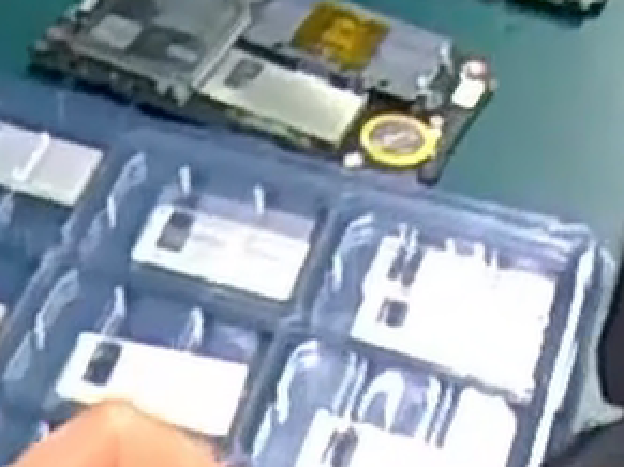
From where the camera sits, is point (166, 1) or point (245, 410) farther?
point (166, 1)

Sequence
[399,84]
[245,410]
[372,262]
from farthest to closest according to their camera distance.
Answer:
[399,84] → [372,262] → [245,410]

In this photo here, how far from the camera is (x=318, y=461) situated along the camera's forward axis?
408 mm

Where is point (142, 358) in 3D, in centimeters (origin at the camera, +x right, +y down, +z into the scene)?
(-4.2, 3.1, 42.4)

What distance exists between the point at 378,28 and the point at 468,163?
0.05 m

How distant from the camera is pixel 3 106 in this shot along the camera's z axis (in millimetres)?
474

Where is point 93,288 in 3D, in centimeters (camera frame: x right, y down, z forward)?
(-5.6, 1.4, 43.7)

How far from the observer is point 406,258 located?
456 mm

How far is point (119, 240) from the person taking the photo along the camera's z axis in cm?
45.4

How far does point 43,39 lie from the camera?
0.50 meters

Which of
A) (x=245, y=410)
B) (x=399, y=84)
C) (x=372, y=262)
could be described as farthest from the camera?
(x=399, y=84)

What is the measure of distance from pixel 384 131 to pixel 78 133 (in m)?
0.09

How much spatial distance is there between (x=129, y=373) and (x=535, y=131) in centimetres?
17.4

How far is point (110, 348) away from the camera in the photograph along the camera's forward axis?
1.393 ft

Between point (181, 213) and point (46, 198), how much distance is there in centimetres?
3.9

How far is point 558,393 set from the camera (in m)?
0.42

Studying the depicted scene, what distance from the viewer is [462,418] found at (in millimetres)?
416

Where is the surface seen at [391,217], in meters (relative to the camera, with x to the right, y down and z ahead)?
(0.021, -0.004, 0.455)

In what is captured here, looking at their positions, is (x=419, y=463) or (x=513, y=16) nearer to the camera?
(x=419, y=463)

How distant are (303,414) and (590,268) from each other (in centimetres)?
8.7

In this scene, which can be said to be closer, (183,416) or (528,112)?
(183,416)

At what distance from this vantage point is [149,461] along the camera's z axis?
226mm

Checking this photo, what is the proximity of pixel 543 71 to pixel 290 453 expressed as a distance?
182mm
